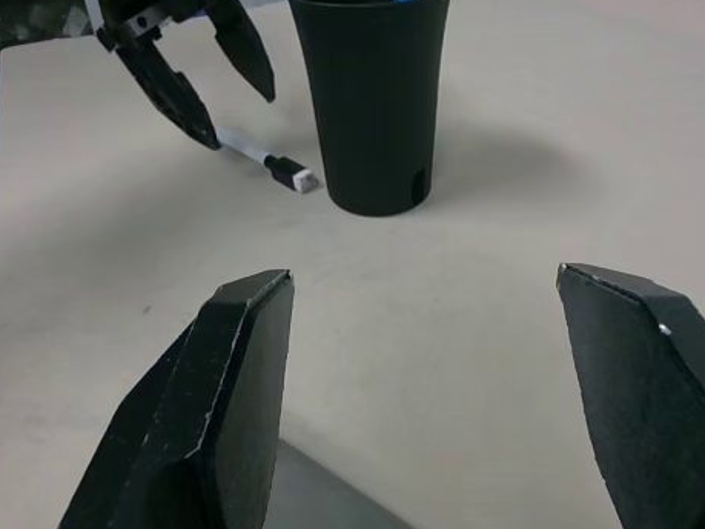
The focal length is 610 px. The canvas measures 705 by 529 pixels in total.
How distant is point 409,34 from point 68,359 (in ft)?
0.630

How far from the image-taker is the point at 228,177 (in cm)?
35.2

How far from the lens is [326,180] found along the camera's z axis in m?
0.322

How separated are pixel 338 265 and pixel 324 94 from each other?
79 mm

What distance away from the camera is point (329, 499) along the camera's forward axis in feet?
0.620

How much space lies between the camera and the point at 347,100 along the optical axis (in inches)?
10.43

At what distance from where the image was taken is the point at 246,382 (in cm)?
7.3

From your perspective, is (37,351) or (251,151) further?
(251,151)

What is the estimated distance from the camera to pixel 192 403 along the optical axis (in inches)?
2.62

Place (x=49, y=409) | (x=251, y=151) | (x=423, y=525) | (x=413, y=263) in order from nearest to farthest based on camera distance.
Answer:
1. (x=423, y=525)
2. (x=49, y=409)
3. (x=413, y=263)
4. (x=251, y=151)

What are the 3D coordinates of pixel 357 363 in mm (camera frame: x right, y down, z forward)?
(2, 38, 236)

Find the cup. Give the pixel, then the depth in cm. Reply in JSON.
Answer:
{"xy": [372, 85], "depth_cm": 25.7}

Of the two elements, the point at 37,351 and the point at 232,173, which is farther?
the point at 232,173

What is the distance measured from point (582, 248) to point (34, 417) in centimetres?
24.4

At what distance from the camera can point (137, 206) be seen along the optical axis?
33.3 centimetres

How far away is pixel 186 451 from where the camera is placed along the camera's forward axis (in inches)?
2.44

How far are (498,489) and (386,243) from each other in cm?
13.6

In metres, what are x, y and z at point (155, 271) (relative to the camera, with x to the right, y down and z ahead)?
(-0.093, 0.003, 0.288)
